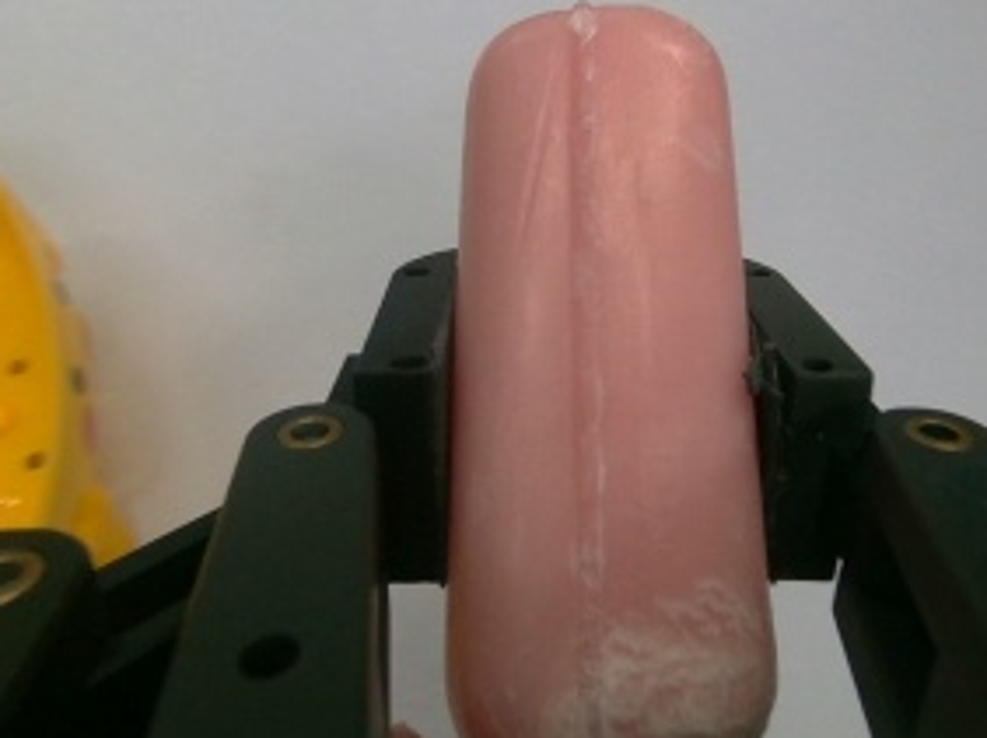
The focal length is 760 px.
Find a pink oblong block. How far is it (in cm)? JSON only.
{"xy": [610, 638], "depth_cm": 7.1}
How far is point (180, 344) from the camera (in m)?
0.202
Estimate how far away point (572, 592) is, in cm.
7.3
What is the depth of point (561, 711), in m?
0.070
